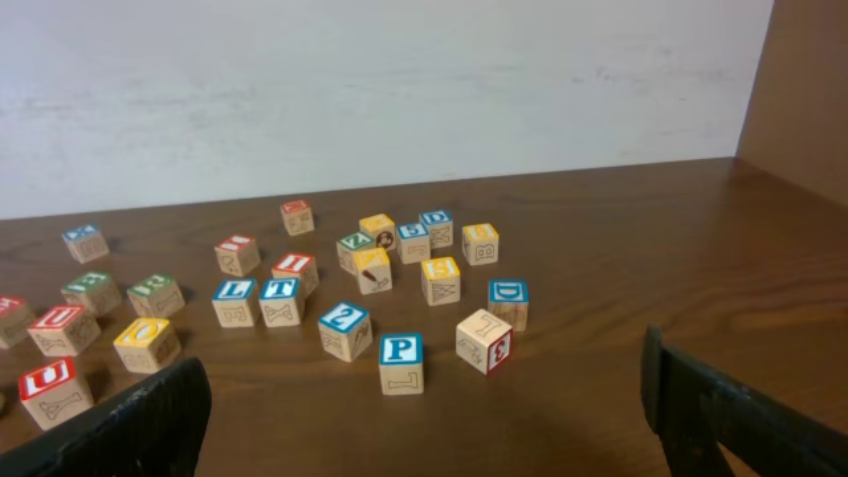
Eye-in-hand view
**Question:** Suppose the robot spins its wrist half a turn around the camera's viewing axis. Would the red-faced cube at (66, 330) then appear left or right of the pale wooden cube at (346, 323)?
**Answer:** right

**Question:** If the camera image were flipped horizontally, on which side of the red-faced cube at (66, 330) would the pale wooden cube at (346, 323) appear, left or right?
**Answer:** left

